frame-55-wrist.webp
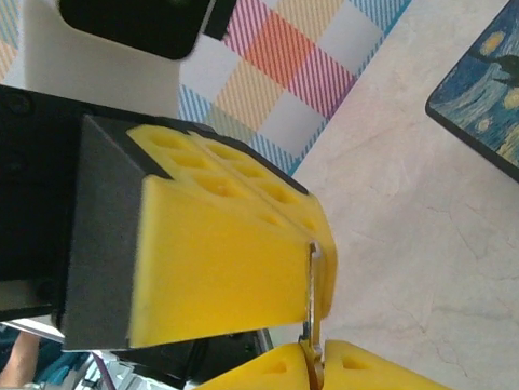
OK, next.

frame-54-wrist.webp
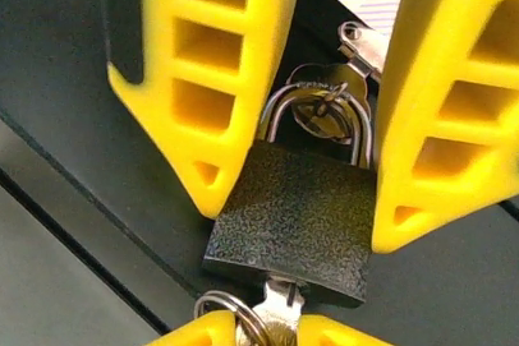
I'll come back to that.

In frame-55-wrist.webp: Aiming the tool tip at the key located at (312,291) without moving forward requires 0.1 cm to the left and 2.1 cm up.
